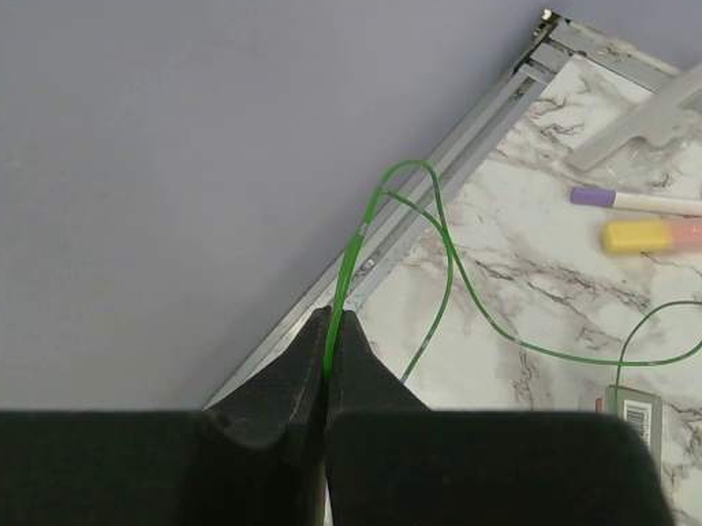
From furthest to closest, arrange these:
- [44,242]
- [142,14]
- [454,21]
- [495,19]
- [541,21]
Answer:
[541,21] > [495,19] > [454,21] > [44,242] > [142,14]

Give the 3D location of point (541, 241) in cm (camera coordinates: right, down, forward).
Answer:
(14.6, -1.7, 40.8)

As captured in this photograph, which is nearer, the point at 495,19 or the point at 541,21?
the point at 495,19

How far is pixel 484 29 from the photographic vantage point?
418 mm

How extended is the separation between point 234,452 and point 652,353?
39.7 cm

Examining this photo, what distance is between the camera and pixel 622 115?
435 mm

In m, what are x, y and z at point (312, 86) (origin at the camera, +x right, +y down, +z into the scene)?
(-0.021, -0.096, 0.289)

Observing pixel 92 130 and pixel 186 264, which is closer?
pixel 92 130

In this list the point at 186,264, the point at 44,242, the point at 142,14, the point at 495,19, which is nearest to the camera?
the point at 142,14

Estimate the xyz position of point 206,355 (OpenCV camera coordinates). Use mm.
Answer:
(-102, 65, 380)

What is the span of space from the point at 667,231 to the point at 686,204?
0.107ft

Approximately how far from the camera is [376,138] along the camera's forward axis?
1.259 ft

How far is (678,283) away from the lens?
1.257 ft

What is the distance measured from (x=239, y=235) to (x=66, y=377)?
11.8cm

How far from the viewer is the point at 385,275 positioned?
41.8cm

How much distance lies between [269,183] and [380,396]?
24.2cm

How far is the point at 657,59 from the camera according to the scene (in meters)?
0.459

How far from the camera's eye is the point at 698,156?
0.416 m

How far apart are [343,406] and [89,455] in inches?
2.05

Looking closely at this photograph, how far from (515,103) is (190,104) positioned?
0.327 m

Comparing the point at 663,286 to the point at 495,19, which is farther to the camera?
the point at 495,19

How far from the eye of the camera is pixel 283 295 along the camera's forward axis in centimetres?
41.9

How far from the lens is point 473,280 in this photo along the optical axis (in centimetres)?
40.5
